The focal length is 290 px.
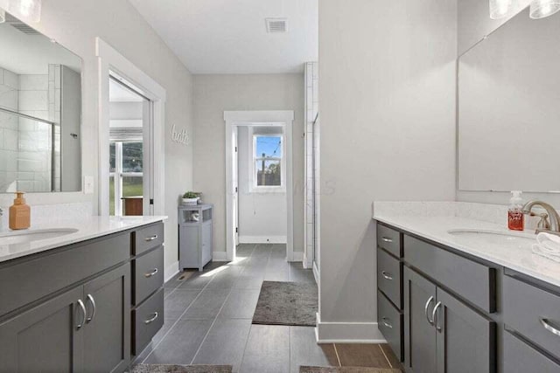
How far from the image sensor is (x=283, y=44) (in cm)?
344

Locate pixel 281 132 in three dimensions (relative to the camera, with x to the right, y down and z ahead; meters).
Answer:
(0.03, -1.06, 5.70)

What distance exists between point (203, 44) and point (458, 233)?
324 cm

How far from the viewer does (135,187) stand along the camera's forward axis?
5.15 metres

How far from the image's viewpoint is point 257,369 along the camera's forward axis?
1771mm

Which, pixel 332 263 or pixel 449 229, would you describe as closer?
pixel 449 229

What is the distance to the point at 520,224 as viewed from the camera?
142 centimetres

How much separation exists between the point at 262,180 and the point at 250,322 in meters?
3.67

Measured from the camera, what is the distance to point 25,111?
61.0 inches

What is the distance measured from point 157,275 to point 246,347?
0.78m

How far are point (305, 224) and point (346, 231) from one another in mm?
1915

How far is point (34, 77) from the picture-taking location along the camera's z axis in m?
1.60

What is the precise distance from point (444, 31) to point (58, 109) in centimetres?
257

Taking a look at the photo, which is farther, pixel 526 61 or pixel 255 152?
pixel 255 152

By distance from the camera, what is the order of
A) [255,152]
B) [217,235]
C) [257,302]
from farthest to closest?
1. [255,152]
2. [217,235]
3. [257,302]

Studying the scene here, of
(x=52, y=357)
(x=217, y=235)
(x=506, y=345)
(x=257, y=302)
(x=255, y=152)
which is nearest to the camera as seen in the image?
(x=506, y=345)

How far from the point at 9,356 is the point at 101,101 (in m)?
1.75

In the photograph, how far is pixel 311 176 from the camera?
394 centimetres

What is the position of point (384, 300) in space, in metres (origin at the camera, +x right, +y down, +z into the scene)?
(0.68, 0.74, 1.90)

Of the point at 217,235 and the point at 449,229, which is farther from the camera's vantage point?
the point at 217,235

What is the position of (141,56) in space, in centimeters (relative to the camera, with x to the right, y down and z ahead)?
(-132, -124, 279)

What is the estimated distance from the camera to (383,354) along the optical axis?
6.29 ft

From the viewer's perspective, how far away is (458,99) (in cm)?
202
